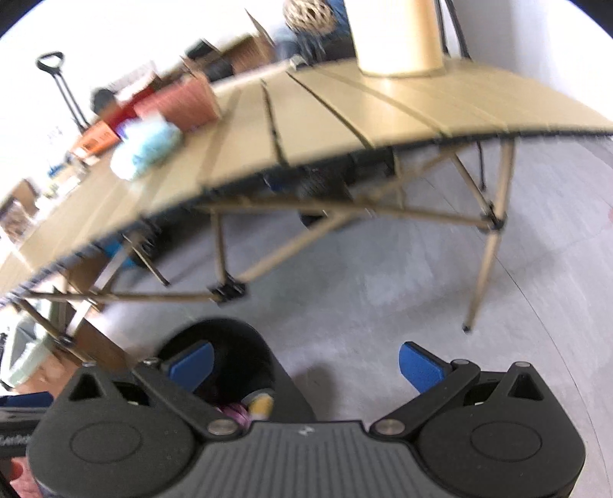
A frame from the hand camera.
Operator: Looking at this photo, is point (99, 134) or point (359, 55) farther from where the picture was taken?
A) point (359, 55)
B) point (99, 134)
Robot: B)
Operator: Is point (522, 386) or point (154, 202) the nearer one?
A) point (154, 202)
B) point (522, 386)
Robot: B)
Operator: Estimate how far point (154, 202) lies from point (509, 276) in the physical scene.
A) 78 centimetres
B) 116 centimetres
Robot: A)
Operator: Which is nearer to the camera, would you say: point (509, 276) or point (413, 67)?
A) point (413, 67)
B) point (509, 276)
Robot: A)
